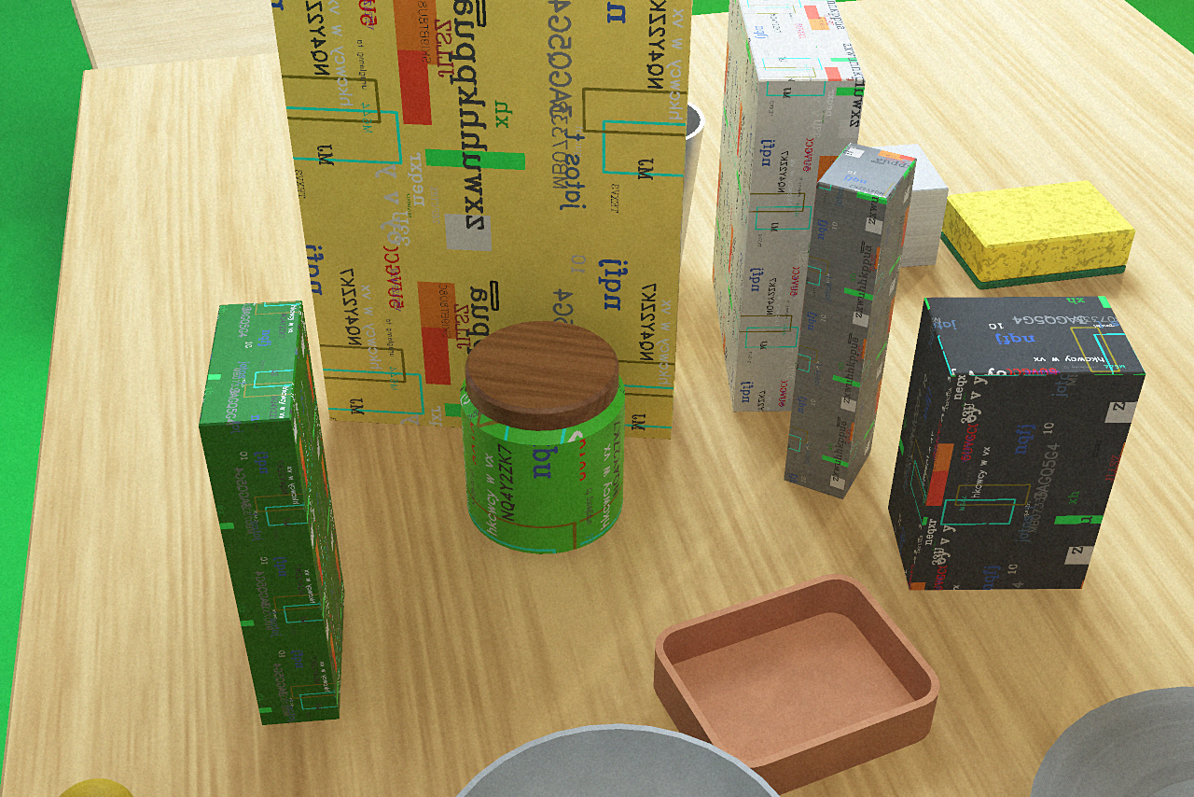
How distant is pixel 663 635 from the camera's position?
0.724 meters

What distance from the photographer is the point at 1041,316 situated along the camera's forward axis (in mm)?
734

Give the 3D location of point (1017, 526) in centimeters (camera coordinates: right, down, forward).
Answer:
(22.1, 6.7, 75.9)

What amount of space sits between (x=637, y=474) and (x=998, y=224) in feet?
1.136

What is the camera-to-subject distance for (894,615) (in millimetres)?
773

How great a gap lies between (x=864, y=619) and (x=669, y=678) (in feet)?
0.381

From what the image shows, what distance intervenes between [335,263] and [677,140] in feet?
0.694

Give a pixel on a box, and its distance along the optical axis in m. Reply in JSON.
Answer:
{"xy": [275, 508], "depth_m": 0.627}

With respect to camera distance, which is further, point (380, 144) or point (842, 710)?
point (380, 144)

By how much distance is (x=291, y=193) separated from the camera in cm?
112.1

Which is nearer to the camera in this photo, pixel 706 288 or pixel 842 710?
pixel 842 710

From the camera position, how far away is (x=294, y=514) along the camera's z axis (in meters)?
0.630

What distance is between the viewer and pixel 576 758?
2.163 ft

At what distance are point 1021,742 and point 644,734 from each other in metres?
0.193

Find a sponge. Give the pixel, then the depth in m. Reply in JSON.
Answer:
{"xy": [1035, 234], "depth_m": 1.008}

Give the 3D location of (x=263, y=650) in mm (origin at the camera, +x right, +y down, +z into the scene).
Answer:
(-157, 119, 680)

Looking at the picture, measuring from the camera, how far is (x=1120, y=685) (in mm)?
735

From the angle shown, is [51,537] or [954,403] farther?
[51,537]

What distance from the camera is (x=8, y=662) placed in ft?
5.977
